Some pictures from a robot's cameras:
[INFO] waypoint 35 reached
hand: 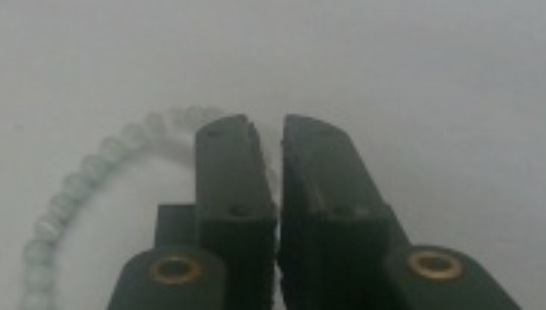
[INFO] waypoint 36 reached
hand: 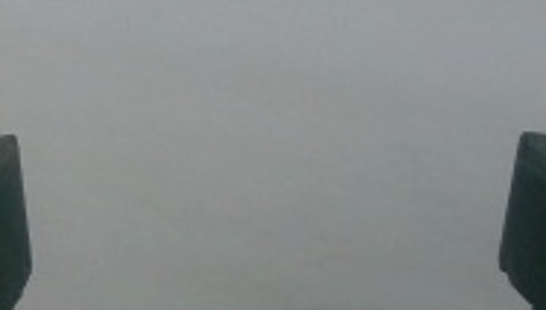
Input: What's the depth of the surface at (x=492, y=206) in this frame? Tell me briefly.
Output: Roughly 161 millimetres from the viewpoint.
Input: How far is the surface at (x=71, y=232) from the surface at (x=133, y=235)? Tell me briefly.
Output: About 15 millimetres apart.
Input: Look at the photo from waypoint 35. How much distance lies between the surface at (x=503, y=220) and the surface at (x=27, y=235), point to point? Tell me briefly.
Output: It's about 104 millimetres.
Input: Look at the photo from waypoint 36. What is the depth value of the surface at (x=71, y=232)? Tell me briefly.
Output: Maybe 152 millimetres.
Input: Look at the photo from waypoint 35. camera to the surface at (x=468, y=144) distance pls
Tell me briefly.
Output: That's 148 millimetres.
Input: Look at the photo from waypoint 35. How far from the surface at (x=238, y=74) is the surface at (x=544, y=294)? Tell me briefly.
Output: Somewhere around 84 millimetres.
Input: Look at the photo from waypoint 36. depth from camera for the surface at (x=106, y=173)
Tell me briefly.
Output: I'd say 161 millimetres.
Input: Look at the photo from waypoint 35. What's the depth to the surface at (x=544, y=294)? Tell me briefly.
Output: 132 millimetres.
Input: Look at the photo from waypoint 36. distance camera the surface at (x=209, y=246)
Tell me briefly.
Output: Roughly 151 millimetres from the viewpoint.
